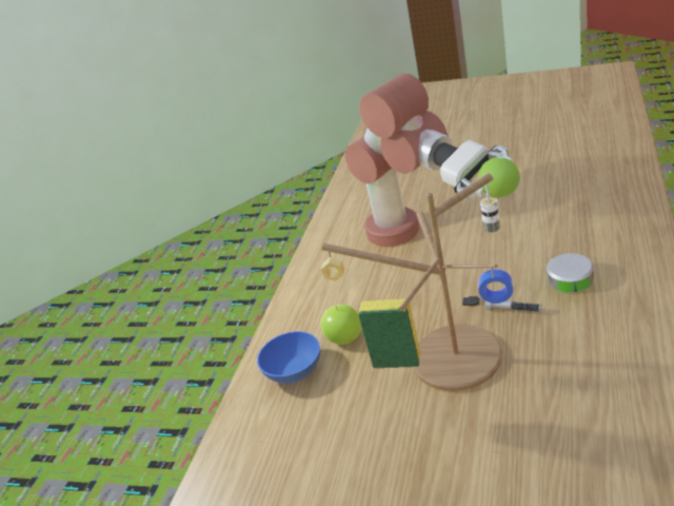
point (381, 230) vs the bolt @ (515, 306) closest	the bolt @ (515, 306)
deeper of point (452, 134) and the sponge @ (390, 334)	point (452, 134)
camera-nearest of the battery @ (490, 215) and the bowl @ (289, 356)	the battery
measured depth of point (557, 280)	1.25 m
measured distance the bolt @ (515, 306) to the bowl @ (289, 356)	0.42 m
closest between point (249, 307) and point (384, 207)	point (384, 207)
